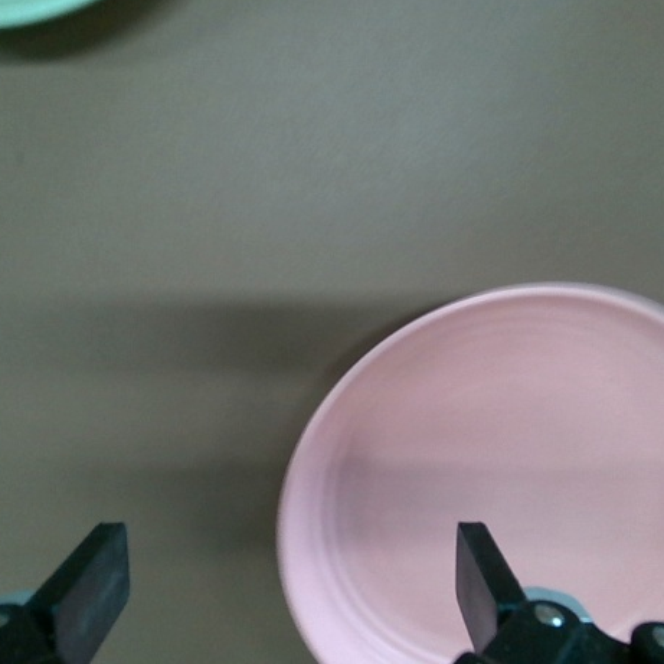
If the pink plate @ (x=572, y=418) gets towed away from the middle of the image, which side goes first, right or left?
right
Would someone who claims the pink plate @ (x=572, y=418) lies left of the image centre be mistaken?
yes
